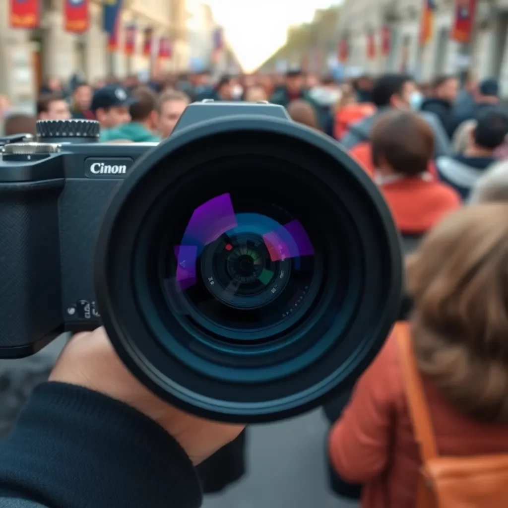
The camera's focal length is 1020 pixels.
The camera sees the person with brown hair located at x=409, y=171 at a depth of 154.5 inches.
